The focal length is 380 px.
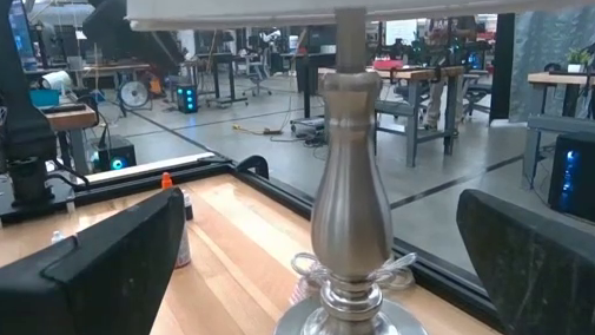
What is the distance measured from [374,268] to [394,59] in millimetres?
3987

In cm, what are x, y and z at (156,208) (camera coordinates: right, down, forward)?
(-3.4, 1.0, 9.0)

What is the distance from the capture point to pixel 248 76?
17.051 feet

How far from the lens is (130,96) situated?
4.75m

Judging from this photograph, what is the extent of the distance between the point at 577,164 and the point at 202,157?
2635mm

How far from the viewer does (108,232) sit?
0.08m

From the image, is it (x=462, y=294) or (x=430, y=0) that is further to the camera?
(x=462, y=294)

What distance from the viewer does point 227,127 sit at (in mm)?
4441

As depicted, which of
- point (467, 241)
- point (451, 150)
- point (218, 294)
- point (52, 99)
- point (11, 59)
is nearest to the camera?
point (467, 241)

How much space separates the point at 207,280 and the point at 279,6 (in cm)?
40.4

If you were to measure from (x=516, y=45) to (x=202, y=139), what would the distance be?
10.857ft

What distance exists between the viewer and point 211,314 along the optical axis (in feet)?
1.32

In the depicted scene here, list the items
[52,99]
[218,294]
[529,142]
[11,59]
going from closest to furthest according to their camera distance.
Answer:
[218,294] → [11,59] → [52,99] → [529,142]

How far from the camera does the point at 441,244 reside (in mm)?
2126

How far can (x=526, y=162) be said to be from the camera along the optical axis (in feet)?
10.07

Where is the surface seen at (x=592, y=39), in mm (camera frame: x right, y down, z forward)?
(2446, -1065, 3227)

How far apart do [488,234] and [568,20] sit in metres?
4.21

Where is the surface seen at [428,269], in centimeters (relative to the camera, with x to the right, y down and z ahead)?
(14.7, 11.5, 44.4)

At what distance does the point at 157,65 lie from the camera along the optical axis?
0.46 meters

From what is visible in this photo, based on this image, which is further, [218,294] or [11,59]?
[11,59]

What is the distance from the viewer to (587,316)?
0.226 ft

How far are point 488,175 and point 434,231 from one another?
3.966 ft

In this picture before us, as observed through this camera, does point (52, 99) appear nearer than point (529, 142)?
Yes
